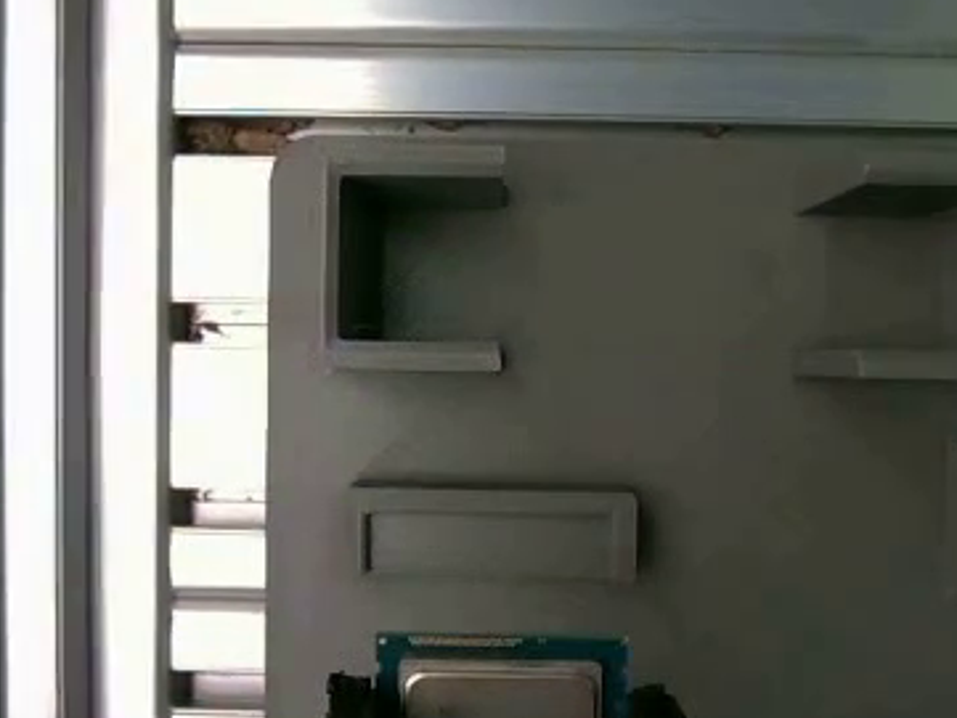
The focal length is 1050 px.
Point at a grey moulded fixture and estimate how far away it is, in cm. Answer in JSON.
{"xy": [937, 237], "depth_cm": 20.9}
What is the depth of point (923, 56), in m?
0.22
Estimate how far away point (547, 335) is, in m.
0.22
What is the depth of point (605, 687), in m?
0.16
